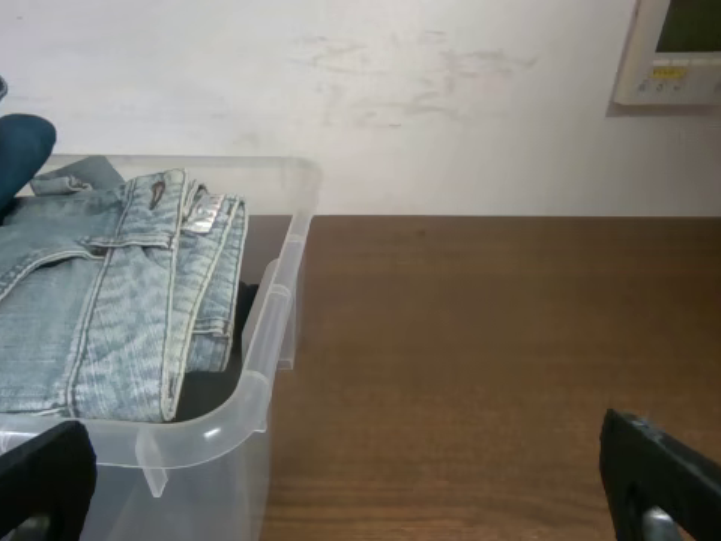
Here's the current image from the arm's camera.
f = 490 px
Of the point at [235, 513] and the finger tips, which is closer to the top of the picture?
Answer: The finger tips are closer to the top edge than the point at [235, 513].
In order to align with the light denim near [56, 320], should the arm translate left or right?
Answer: Should be left.
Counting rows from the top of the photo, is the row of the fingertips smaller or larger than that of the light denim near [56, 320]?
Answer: The row number is larger for the fingertips.
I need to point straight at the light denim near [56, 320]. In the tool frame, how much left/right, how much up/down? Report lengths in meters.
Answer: The gripper should go 0.126 m left and 0.045 m down.
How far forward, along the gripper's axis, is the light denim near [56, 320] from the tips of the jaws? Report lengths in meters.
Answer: About 0.122 m.
